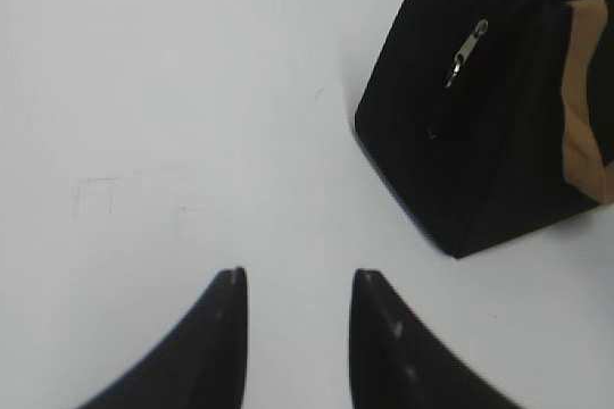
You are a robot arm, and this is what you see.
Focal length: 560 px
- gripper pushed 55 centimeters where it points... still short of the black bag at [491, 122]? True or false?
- False.
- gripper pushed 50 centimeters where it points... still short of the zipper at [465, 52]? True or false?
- False.
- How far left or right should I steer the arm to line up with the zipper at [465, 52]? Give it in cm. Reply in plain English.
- Something like 10.4 centimeters right.
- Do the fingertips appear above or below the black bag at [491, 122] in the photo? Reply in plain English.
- In the photo, the fingertips are below the black bag at [491, 122].
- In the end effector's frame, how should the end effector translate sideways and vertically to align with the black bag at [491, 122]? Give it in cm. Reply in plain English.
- Move the gripper 12.2 centimeters right and 2.7 centimeters down.
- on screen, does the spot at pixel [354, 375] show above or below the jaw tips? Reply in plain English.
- In the picture, the spot at pixel [354, 375] is below the jaw tips.
